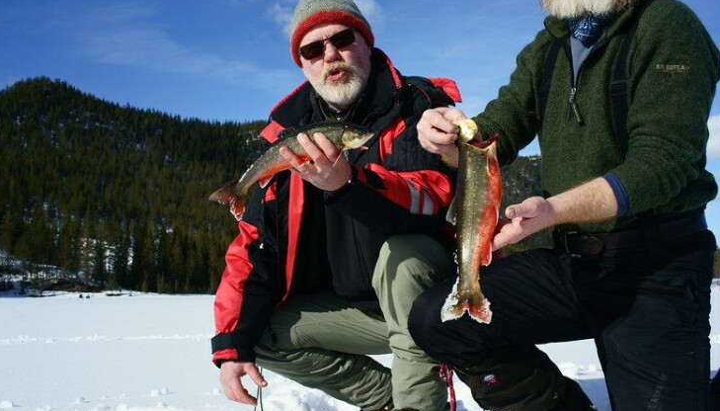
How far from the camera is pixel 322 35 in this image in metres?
4.02

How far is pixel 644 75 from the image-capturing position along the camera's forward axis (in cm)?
287

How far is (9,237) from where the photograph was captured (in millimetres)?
80438

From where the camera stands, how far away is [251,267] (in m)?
3.77

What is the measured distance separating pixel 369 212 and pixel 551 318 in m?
1.14

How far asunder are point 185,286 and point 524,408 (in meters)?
77.4

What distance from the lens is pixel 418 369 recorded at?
128 inches

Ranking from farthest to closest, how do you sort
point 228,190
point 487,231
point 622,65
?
point 228,190 → point 622,65 → point 487,231

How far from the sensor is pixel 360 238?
362cm

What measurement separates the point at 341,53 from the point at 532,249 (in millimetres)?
1733

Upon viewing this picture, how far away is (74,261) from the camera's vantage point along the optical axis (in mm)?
79169

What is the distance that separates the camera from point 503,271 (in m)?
3.37

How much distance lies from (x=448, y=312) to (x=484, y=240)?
0.38 m

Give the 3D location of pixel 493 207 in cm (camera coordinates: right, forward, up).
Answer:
(52, 237, -1)

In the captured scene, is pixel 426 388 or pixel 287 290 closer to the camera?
pixel 426 388

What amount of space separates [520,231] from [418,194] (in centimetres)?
102

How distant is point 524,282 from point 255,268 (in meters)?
1.62

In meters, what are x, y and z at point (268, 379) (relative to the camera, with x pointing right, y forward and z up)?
(-0.79, 5.28, -1.50)

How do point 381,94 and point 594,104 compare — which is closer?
point 594,104

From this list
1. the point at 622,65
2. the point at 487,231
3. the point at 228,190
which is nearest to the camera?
the point at 487,231

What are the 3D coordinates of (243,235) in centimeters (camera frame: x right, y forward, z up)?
(-73, 386, -19)

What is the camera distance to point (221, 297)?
3.73 metres
